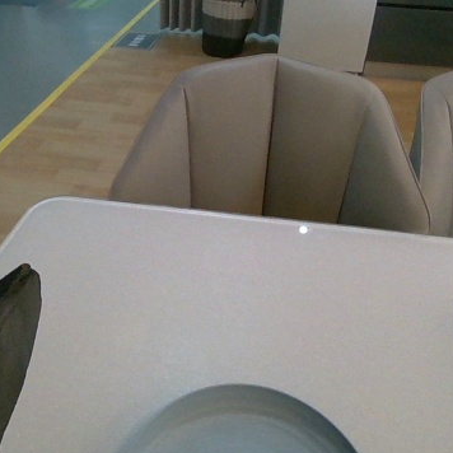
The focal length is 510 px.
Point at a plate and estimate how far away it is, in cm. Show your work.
Pixel: (201, 435)
Edge pixels: (140, 431), (339, 431)
Size in the image = 339 - 140 = 199 px
Physical size ≈ 17.2 cm
Distance = focal length * physical size / size in the image = 510 * 17.2 / 199 = 44.1 cm
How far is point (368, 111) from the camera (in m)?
0.80
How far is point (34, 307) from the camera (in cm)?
9.7
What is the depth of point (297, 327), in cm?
56.2
